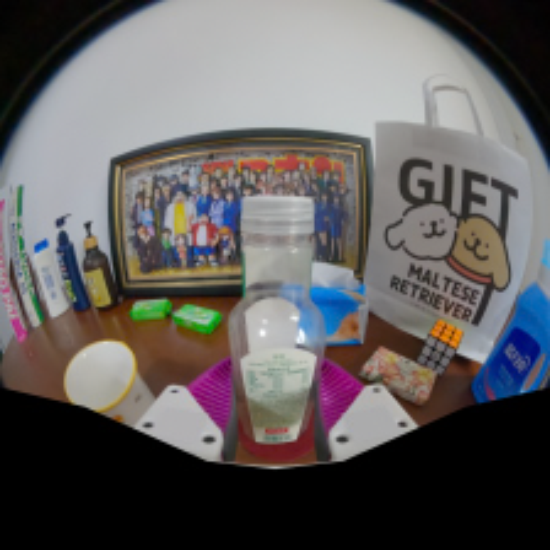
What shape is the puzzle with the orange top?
A cube
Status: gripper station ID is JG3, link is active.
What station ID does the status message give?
JG3
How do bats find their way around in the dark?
Many bats use echolocation, making high-pitched sounds and listening for the echoes.
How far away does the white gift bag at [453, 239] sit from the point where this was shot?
I'd say 22 cm.
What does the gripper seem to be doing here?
Holding or grasping a clear bottle
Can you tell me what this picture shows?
A wide-angle view of a gripper at a clear bottle on a brown table, with a cup, toiletries, a framed group photo and a gift bag around it.
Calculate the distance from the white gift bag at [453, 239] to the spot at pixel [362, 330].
Approximately 19 cm.
